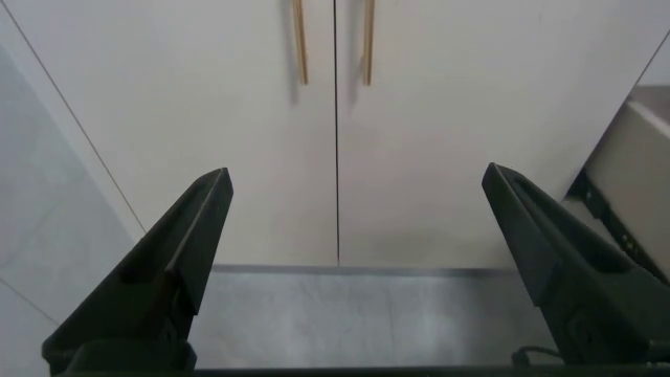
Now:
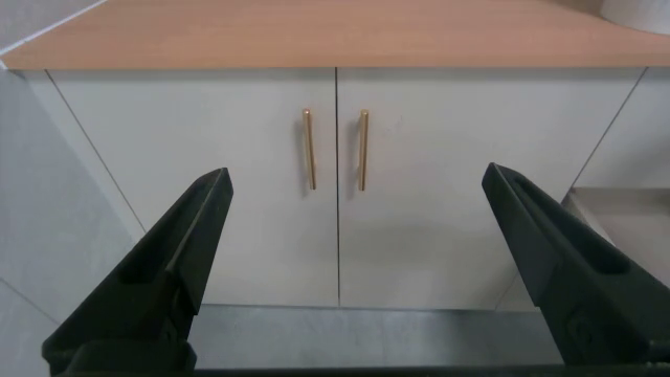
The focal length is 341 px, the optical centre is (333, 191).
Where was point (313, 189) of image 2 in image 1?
[305, 85]
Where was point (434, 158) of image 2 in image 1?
[460, 39]
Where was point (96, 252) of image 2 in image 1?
[36, 178]
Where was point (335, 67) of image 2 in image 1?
out of view
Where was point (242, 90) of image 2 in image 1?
out of view
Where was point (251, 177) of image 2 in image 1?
[228, 74]
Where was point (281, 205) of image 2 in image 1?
[266, 118]
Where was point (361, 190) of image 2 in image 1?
[367, 85]
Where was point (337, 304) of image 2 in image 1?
[337, 264]
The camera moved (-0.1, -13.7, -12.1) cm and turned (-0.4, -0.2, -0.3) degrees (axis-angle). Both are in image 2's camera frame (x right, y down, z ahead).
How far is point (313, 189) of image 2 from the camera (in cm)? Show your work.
Same point in image 1: (305, 85)
Lens distortion: small
Corrected for the turn = (305, 85) rotated by (0.4, 0.2, 0.3) degrees = (307, 82)
Parallax in y = 82 − 189 = -107 px
Pixels from centre = 82 − 191 = -109 px
Depth = (focal length × move down − pixels from centre × move ahead) / parallax = (341 × (-13.7) − (-109) × (-12.1)) / (-107) = (-4671.7 − 1318.9) / (-107) = -5990.6 / (-107) = 56.0 cm
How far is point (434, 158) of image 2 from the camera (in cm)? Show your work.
Same point in image 1: (460, 39)
Lens distortion: small
Corrected for the turn = (460, 39) rotated by (0.4, 0.2, 0.3) degrees = (463, 37)
Parallax in y = 37 − 158 = -121 px
Pixels from centre = 37 − 191 = -154 px
Depth = (focal length × move down − pixels from centre × move ahead) / parallax = (341 × (-13.7) − (-154) × (-12.1)) / (-121) = (-4671.7 − 1863.4) / (-121) = -6535.1 / (-121) = 54.0 cm
